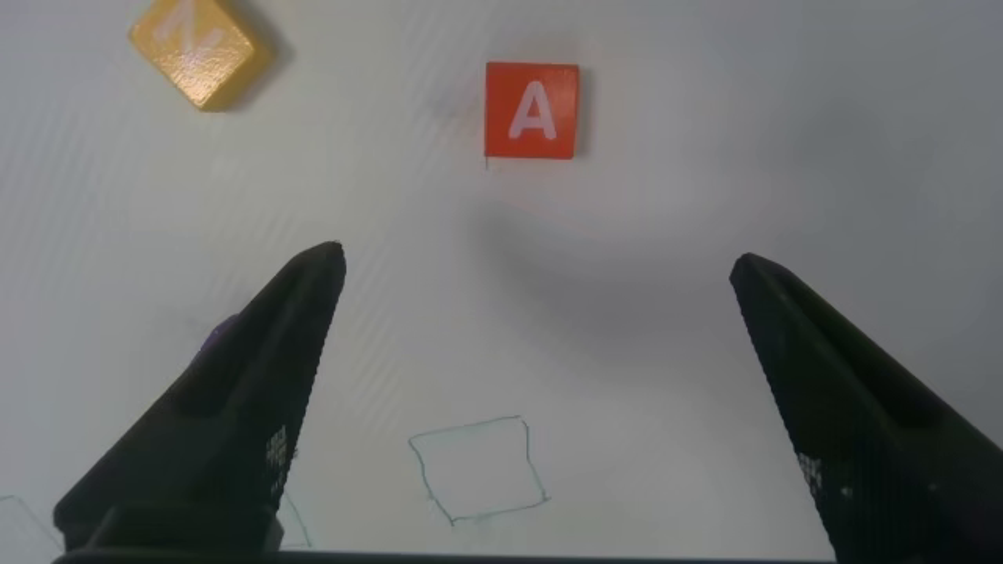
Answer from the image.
Prompt: How wide must the gripper open to fit around the block at pixel [530, 101], in centimetres? Round it. Tell me briefly.
Response: About 3 centimetres.

